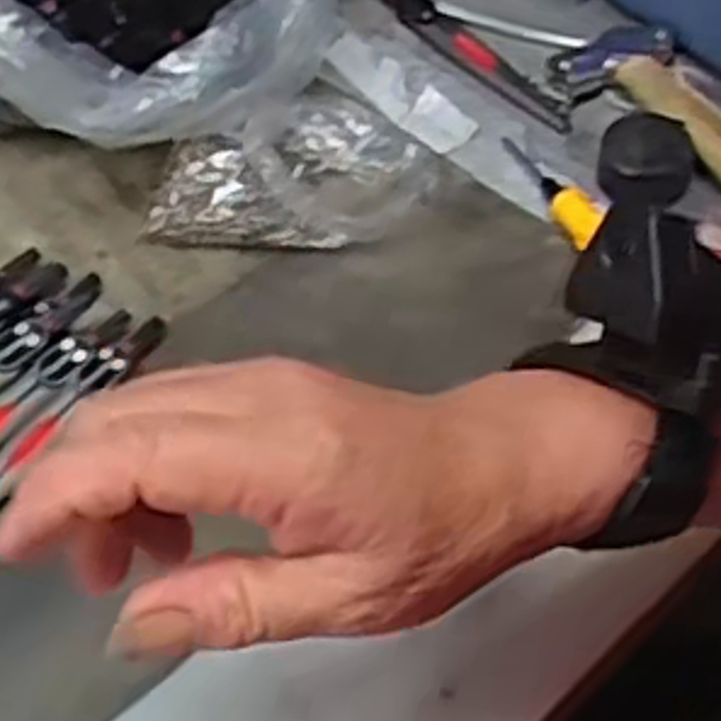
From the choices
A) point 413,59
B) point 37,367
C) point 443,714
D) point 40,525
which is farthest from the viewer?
point 413,59

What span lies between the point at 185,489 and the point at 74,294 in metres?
0.264

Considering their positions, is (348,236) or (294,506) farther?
(348,236)

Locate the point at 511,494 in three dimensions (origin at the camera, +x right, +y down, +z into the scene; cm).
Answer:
(3.5, 3.1, 31.3)

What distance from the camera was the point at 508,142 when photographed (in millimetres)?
590

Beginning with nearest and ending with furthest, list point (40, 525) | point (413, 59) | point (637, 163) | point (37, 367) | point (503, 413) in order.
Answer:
point (40, 525)
point (503, 413)
point (37, 367)
point (637, 163)
point (413, 59)

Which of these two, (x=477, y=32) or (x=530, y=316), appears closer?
(x=530, y=316)

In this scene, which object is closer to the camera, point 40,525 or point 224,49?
point 40,525

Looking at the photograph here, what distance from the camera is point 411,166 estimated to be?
57.1 centimetres

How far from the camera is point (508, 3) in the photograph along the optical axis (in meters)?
0.658

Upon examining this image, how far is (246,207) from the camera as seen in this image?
1.818 ft

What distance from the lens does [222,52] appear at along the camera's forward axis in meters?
0.551

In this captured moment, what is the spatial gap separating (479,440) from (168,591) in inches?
3.16

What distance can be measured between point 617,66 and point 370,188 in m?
0.126

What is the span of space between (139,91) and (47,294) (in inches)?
3.42

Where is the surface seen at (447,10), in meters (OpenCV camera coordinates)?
(0.041, -0.163, 0.652)

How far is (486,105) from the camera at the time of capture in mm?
609

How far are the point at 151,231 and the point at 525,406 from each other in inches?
10.39

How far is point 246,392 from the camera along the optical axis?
0.301 metres

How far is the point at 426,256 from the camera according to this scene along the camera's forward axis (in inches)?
21.32

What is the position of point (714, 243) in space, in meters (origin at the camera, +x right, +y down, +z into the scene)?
(0.085, -0.028, 0.328)

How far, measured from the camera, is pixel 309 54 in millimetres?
584

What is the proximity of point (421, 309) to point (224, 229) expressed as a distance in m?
0.087
